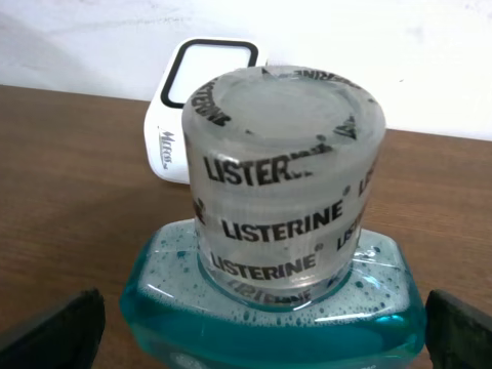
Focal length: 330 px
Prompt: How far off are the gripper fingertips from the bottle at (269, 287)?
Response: Approx. 3.6 centimetres

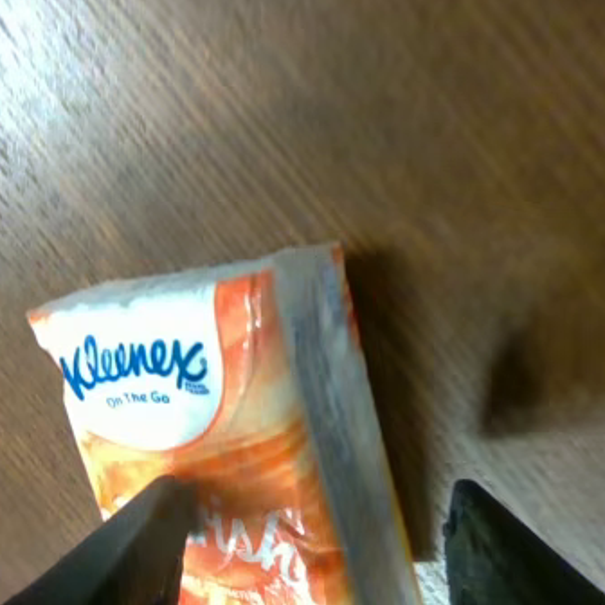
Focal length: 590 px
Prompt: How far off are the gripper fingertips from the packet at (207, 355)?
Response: Approx. 3.3 centimetres

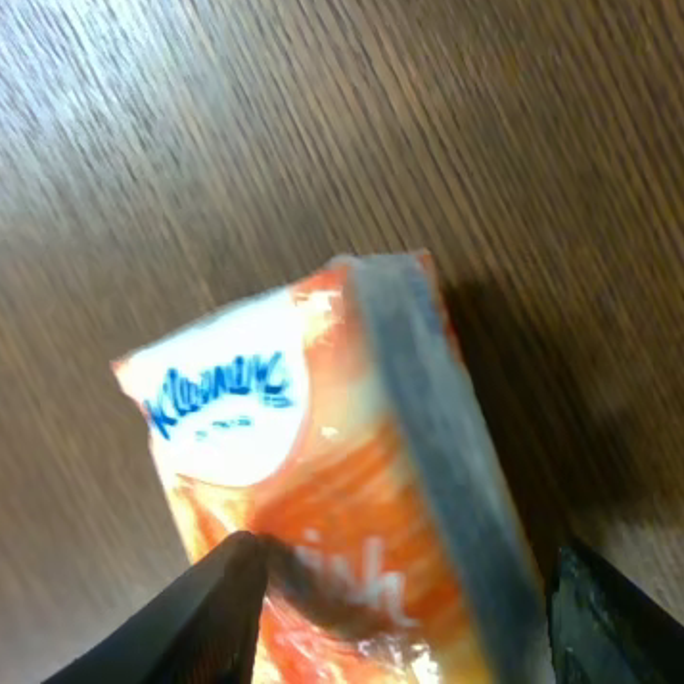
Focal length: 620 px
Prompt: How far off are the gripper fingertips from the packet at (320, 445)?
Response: Approx. 3.0 centimetres

